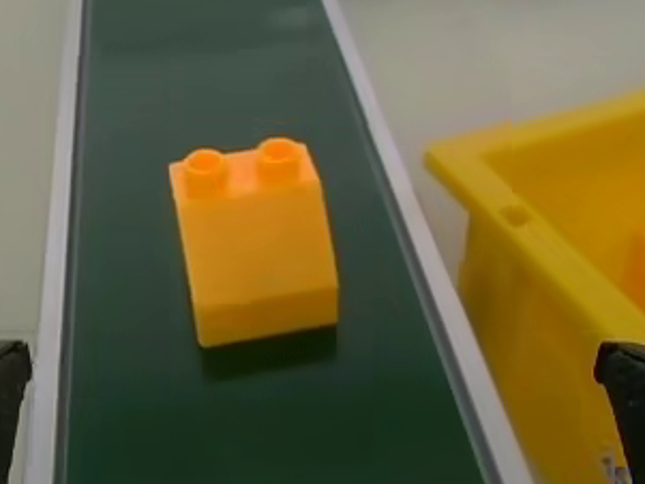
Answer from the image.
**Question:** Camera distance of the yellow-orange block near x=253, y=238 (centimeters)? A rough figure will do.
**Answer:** The depth is 17 cm.

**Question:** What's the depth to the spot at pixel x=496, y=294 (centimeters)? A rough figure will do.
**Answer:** Approximately 22 cm.

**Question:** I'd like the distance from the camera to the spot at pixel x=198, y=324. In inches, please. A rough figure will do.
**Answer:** It's roughly 7 in from the lens.

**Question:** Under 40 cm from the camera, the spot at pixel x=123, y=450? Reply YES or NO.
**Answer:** YES

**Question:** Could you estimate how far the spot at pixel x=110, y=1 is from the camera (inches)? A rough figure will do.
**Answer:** Around 12 in.

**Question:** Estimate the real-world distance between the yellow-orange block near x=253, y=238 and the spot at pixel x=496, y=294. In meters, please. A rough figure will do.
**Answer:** I'd say 0.08 m.

